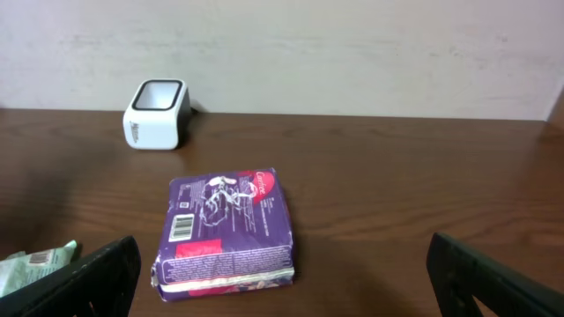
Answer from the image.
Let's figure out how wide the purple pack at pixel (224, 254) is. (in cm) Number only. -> 10.7
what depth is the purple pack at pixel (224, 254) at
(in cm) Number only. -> 22.1
